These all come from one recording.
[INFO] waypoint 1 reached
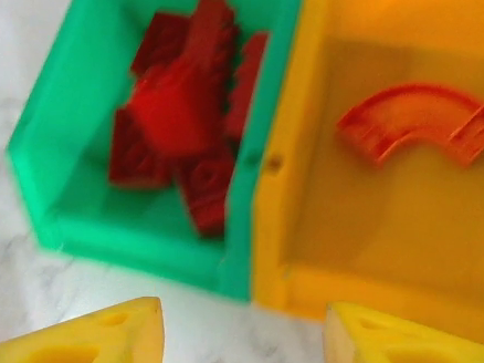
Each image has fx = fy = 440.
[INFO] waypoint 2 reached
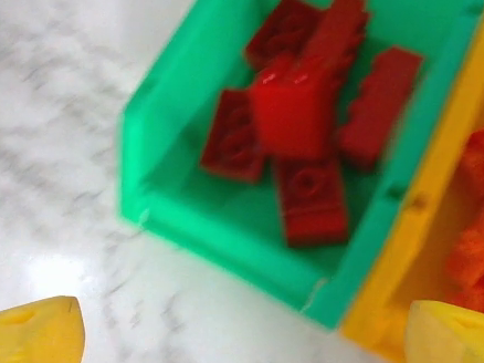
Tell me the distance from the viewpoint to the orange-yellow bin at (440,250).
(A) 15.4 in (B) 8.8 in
(B) 8.8 in
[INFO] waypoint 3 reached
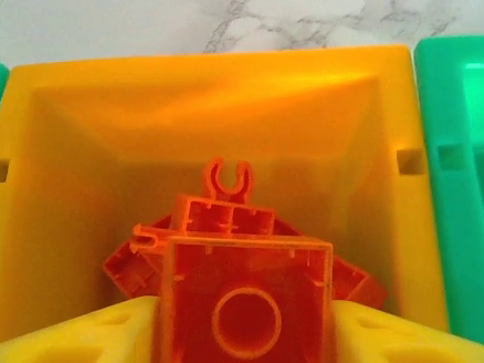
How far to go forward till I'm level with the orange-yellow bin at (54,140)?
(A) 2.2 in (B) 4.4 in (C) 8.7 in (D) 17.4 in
(A) 2.2 in
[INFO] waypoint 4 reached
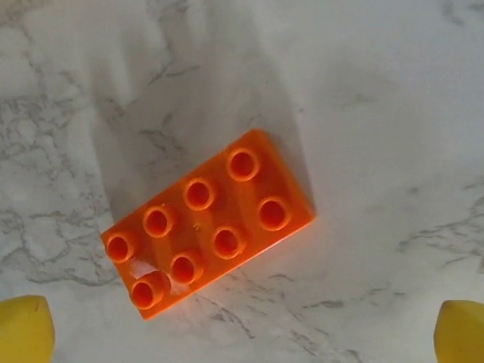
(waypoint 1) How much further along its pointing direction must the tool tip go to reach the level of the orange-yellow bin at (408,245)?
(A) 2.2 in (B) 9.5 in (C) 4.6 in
(C) 4.6 in
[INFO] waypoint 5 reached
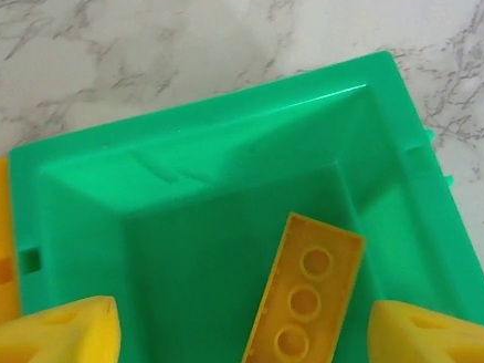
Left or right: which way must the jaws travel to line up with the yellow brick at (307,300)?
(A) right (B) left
(A) right
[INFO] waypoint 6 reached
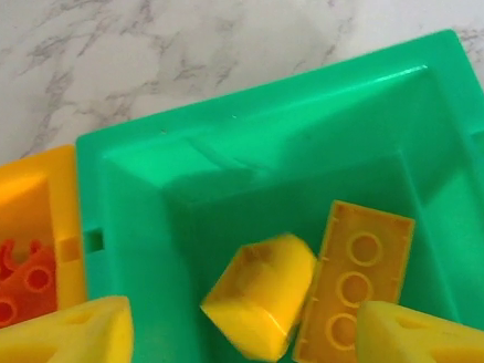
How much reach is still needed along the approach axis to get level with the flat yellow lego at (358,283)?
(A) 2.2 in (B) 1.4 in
(A) 2.2 in
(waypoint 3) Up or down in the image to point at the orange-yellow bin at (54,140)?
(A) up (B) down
(A) up
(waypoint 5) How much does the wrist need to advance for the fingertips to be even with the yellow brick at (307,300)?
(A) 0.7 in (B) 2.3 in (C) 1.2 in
(B) 2.3 in
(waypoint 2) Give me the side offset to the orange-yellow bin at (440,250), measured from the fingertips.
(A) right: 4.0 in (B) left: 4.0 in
(A) right: 4.0 in
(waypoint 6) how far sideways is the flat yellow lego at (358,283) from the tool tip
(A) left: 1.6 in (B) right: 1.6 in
(B) right: 1.6 in
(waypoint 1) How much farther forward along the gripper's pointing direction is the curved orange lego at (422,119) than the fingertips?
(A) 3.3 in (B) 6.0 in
(B) 6.0 in
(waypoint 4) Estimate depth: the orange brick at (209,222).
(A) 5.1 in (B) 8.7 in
(A) 5.1 in
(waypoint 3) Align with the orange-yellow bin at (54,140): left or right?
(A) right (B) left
(B) left
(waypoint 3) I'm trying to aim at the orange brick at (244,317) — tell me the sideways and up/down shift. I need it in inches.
right: 0.0 in and up: 0.2 in
